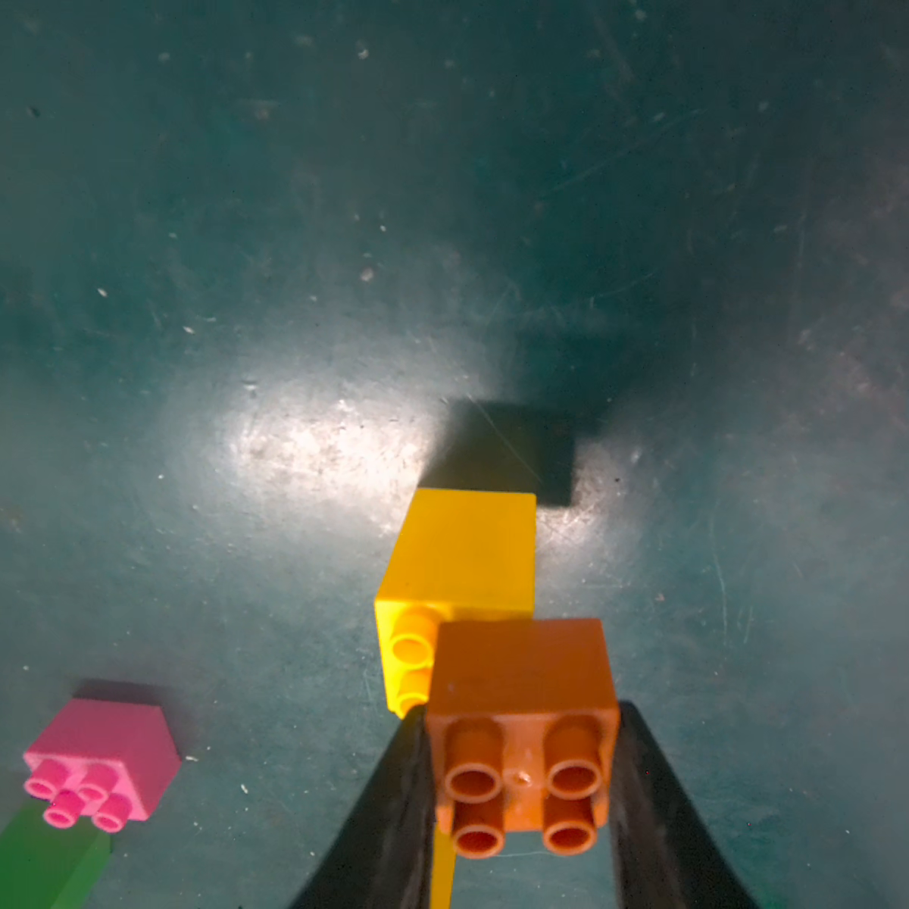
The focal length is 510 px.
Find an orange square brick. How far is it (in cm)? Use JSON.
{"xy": [524, 702], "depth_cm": 8.3}
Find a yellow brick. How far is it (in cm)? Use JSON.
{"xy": [463, 560], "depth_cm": 11.0}
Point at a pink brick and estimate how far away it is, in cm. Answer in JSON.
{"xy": [100, 759], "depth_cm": 16.3}
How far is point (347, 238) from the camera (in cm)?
11.0
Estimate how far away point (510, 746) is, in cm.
8.4
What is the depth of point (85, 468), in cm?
13.9
